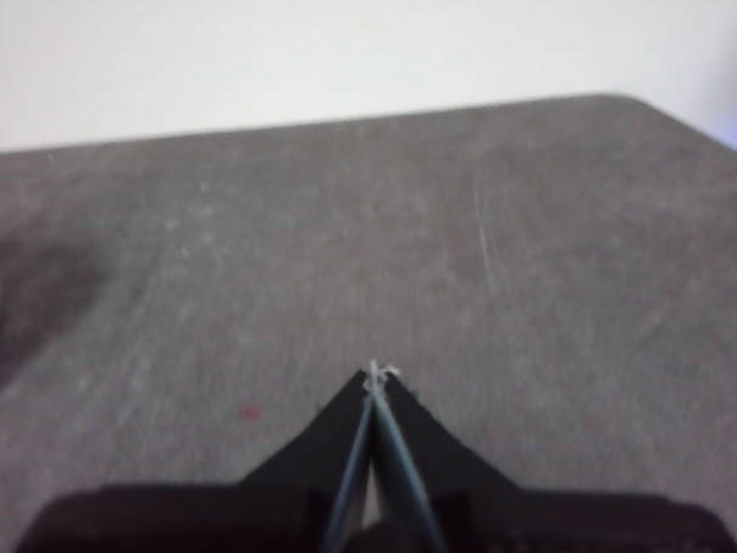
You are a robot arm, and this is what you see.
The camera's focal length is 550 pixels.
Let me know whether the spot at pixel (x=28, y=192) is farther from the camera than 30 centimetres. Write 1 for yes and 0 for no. 1
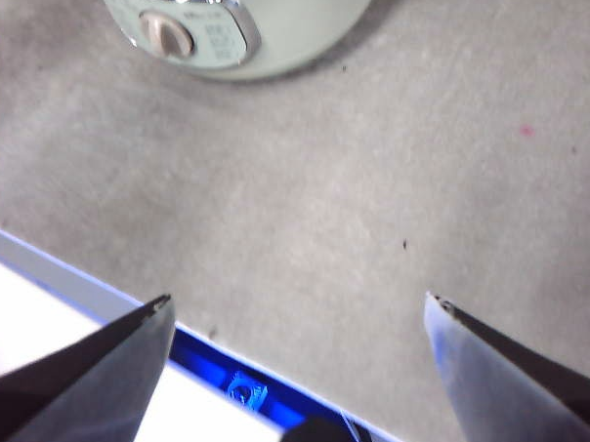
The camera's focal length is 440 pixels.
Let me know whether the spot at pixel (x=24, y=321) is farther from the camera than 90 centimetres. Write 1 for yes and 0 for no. 0
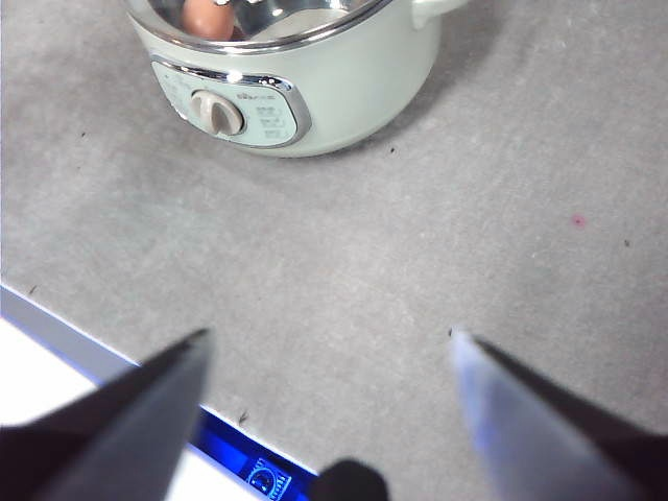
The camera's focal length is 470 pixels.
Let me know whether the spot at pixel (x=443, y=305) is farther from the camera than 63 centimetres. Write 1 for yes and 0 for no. 0
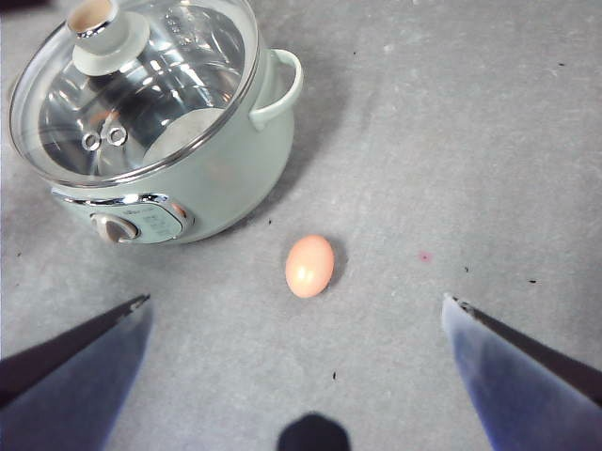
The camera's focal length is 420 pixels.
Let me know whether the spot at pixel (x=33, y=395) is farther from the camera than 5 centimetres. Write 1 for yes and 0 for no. 1
